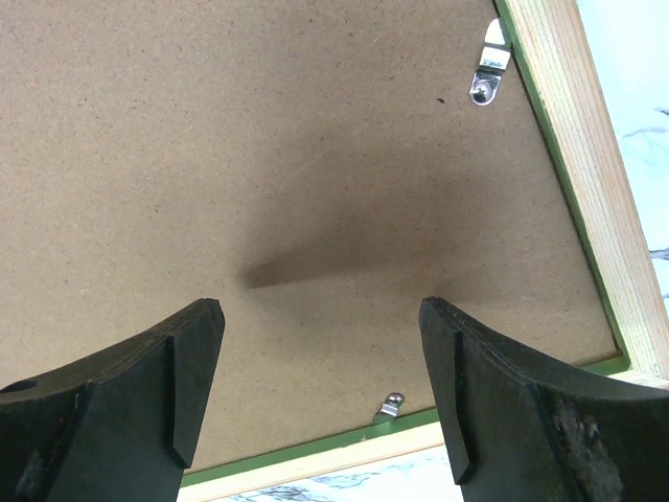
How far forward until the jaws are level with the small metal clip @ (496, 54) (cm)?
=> The small metal clip @ (496, 54): 4.7 cm.
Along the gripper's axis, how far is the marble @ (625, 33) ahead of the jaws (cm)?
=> Estimated 4.5 cm.
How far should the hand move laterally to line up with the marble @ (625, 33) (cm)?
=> Maybe 9.1 cm to the right.
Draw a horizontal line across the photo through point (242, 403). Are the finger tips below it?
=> No.
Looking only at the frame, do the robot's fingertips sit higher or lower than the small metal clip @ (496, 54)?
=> In the frame, the robot's fingertips appear lower than the small metal clip @ (496, 54).
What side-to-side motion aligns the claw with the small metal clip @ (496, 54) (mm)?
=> Maybe 56 mm to the right.
